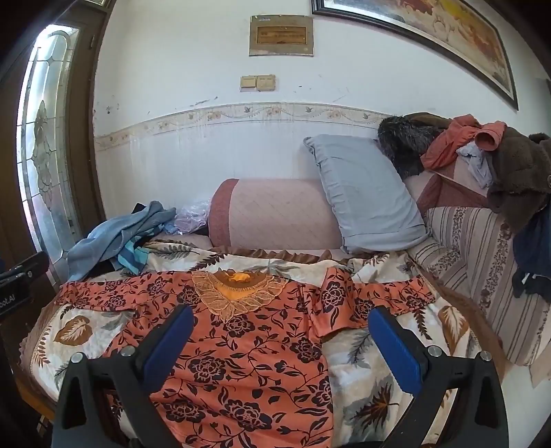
Q: The point at (405,232) vs the point at (395,180), which is nearer the lens?
A: The point at (405,232)
Q: Guess how far the point at (324,316) is from the lens. Roughly is fine. Say it as you would aloud.
A: Forty-five centimetres
Q: Check the photo: how much farther is the point at (184,74) than the point at (395,287)? Roughly is fine. Say it as you would aloud.
A: Twenty-one centimetres
Q: How far away does the point at (271,326) sit from the point where this was shot? Roughly is fine. Say it as you would aloud.
A: Forty-six centimetres
Q: Find the distance between the point at (405,232) and the point at (395,180). Roughly is fine. Say it as you would aloud.
A: Twenty-six centimetres
Q: Guess how far the point at (206,327) is from the lens. Roughly is fine. Say it as you would aloud.
A: Forty-five centimetres
Q: Work out how far the point at (395,287) is from the point at (271,326). Roughly is fine. Say it as you would aloud.
A: Thirty-nine centimetres
